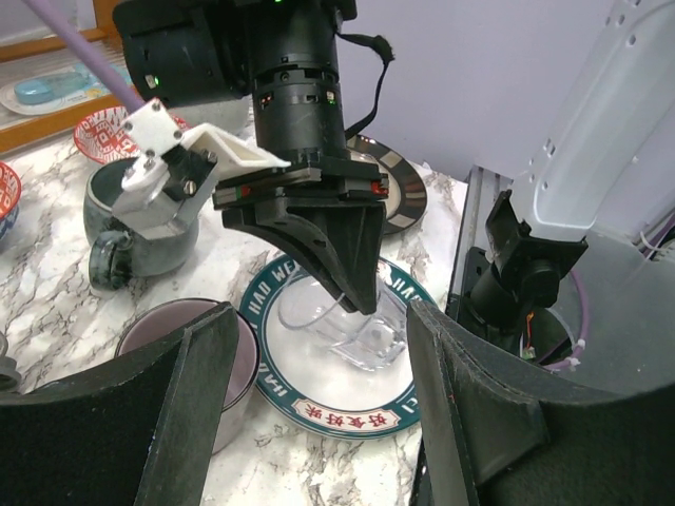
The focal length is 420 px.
Please determine the vector pointing from the gripper's fingertips to the mauve mug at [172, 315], with components in millimetres along the camera axes (x right, y up, z backward).
Answer: (-111, -21, -139)
